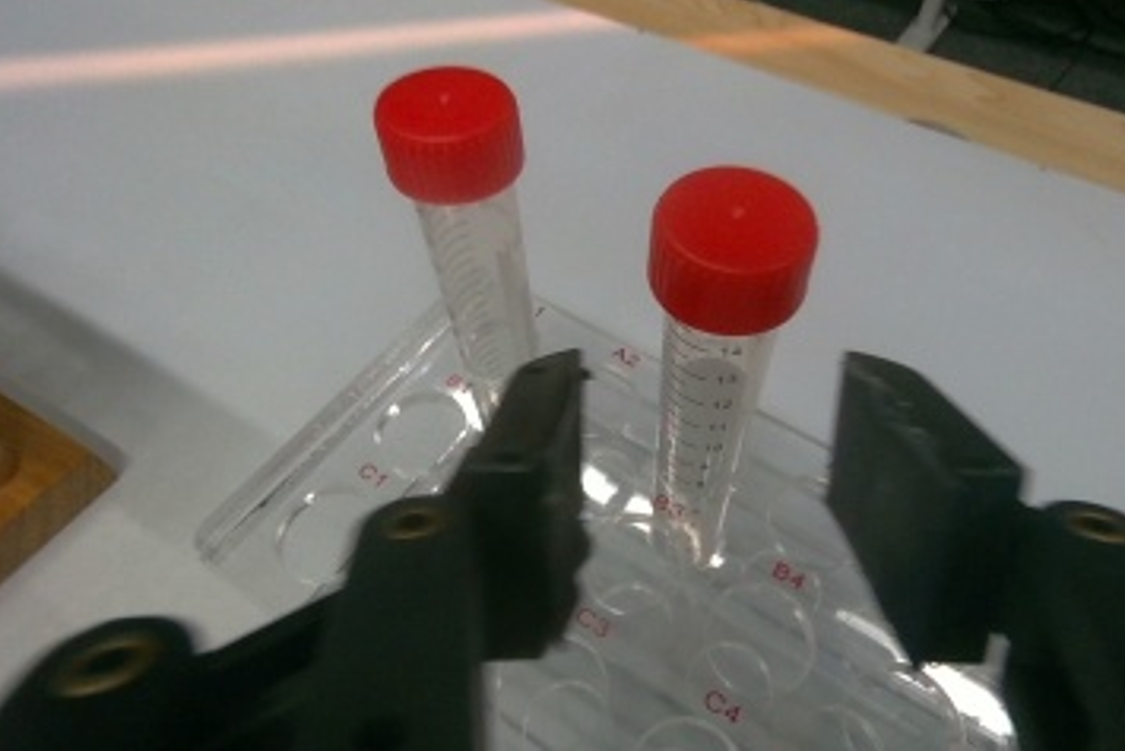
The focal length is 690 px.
I'm about to grab the red cap seen at (445, 112). How wide is it? Tell me briefly.
Answer: The real width of the red cap seen at (445, 112) is roughly 0.8 inches.
camera to the red cap seen at (445, 112) distance pls
Tell me briefly.
Answer: The red cap seen at (445, 112) lies at roughly 3.8 inches from the camera.
